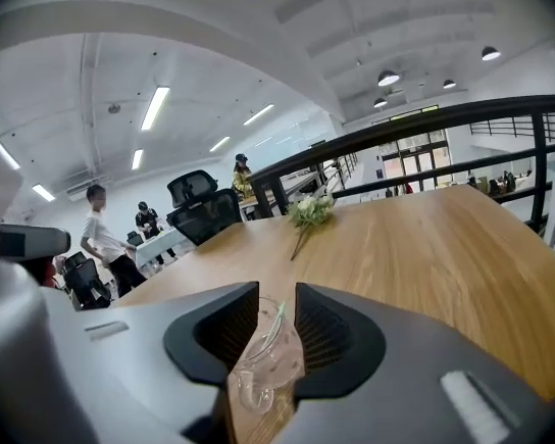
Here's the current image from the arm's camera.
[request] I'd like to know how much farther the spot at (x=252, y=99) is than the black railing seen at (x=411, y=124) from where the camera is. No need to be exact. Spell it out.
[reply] twelve feet
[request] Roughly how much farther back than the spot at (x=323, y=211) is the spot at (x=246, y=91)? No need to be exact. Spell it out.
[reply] ten feet
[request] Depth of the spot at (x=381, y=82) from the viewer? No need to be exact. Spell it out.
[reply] seven feet
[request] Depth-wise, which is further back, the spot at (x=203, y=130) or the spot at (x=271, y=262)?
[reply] the spot at (x=203, y=130)
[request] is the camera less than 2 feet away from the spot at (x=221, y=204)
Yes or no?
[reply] no
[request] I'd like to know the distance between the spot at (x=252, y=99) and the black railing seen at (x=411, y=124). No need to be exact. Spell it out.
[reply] eighteen feet
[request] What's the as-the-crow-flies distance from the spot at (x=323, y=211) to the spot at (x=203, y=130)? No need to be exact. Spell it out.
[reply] twenty-one feet
